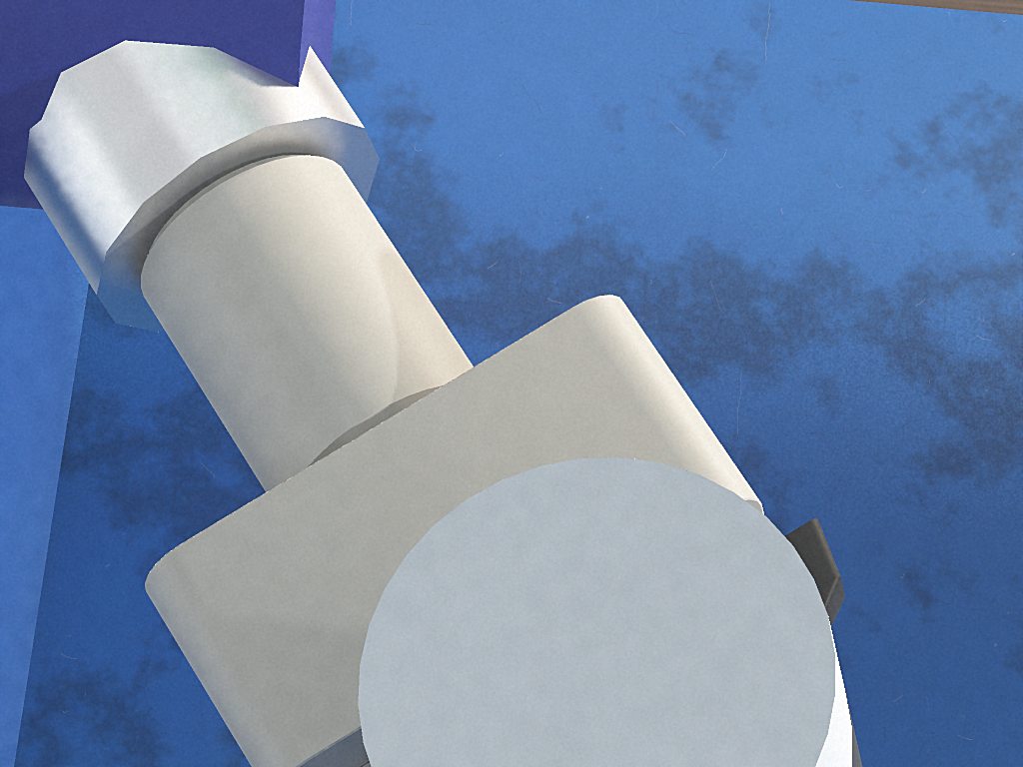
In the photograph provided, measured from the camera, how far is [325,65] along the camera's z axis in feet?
3.519

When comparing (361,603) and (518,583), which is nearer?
(518,583)

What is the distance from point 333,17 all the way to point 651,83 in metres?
1.034

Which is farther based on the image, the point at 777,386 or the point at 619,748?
the point at 777,386

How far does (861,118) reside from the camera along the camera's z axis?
82.87 inches

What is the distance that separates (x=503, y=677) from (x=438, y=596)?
2.1cm

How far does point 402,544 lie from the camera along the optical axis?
94.5 cm

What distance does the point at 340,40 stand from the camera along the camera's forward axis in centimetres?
212.1

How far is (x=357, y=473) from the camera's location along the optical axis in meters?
0.953

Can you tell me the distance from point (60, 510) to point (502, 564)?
1.221 meters

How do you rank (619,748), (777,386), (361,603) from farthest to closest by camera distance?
1. (777,386)
2. (361,603)
3. (619,748)

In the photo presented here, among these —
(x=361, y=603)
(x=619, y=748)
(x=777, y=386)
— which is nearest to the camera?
(x=619, y=748)

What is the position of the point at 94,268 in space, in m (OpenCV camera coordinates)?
(-0.096, -0.027, 1.000)

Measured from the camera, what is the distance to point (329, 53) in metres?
1.082

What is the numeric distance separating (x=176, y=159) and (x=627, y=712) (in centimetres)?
24.5

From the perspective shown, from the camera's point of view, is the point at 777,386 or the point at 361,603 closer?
the point at 361,603

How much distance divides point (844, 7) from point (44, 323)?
0.458 metres

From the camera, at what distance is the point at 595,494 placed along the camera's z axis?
804 millimetres

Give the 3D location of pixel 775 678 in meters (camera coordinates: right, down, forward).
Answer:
(0.048, 0.054, 0.784)

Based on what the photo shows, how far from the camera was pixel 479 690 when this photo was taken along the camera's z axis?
79.2 centimetres

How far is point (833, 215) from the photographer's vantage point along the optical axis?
2.080 metres

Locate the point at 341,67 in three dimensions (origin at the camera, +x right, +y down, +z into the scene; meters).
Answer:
(-0.083, -0.155, 2.114)

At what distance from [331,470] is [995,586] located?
107.4 centimetres
